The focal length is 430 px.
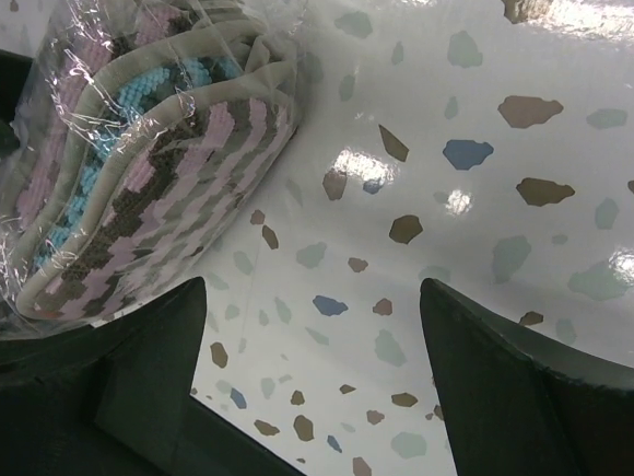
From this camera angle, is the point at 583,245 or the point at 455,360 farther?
the point at 583,245

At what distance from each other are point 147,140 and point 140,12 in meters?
0.04

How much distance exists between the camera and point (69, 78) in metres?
0.14

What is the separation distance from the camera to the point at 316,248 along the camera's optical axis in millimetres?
219

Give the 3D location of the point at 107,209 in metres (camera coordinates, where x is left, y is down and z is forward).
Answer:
(0.069, -0.009, 0.141)

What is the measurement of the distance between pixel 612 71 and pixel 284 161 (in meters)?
0.14

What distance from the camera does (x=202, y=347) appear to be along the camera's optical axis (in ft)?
0.93

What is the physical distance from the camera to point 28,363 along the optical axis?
0.08 meters

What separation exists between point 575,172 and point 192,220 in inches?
5.80

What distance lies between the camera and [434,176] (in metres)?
0.18

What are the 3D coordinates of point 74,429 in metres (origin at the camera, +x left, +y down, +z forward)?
(0.039, 0.031, 0.068)

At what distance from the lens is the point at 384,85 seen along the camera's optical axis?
179 millimetres

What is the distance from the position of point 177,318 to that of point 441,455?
16.9 centimetres

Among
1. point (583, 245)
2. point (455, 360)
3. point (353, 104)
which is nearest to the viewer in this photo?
point (455, 360)

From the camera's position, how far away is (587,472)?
0.06 meters

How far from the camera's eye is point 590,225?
0.16m

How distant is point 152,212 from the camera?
6.00 inches

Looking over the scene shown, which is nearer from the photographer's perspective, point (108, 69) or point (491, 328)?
point (491, 328)

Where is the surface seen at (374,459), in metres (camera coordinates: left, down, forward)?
(-0.032, 0.124, 0.240)

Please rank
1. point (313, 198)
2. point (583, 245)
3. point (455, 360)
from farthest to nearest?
point (313, 198), point (583, 245), point (455, 360)

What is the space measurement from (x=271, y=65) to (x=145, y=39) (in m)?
0.04

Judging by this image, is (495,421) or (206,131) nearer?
(495,421)

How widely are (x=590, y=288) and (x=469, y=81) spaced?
9.2cm
